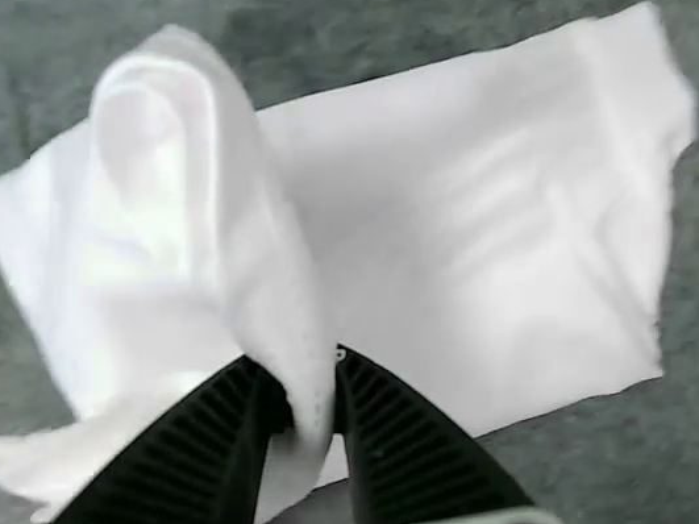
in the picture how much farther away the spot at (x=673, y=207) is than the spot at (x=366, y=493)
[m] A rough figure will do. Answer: Approximately 0.13 m
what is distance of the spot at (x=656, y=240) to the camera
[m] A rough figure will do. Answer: Approximately 0.22 m
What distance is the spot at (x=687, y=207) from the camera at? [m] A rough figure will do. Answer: Approximately 0.22 m
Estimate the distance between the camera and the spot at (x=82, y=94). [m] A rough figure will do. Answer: Approximately 0.19 m
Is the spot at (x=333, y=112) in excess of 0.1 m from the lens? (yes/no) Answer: Yes
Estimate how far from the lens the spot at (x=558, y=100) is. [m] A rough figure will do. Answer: Approximately 0.21 m
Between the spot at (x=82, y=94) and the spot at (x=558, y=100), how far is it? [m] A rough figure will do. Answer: Approximately 0.16 m
